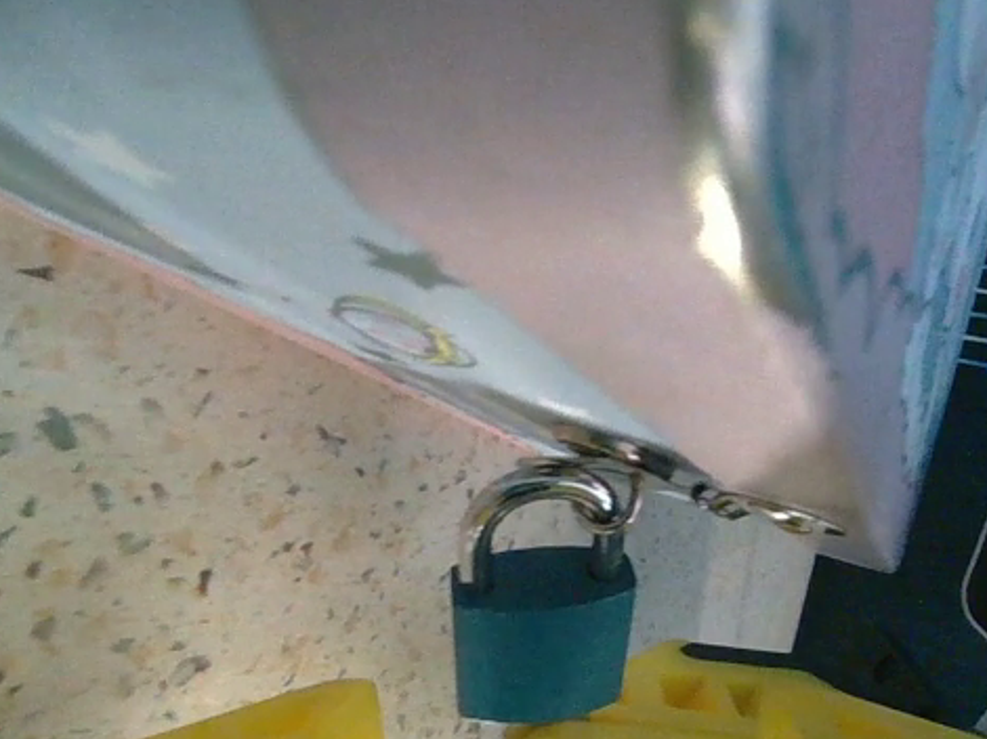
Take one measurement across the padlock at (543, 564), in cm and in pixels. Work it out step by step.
True span ≈ 3.6 cm
Edges: (543, 465), (543, 721)
Span in pixels = 721 − 465 = 256 px
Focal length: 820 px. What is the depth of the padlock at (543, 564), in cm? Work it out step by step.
Distance from the camera = focal length × true span / span in pixels = 820 × 3.6 / 256 = 11.5 cm
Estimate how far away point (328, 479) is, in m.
0.12
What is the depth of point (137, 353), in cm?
8.9
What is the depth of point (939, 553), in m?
0.64
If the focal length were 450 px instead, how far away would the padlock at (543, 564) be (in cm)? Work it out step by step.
Distance from the camera = focal length × true span / span in pixels = 450 × 3.6 / 256 = 6.3 cm
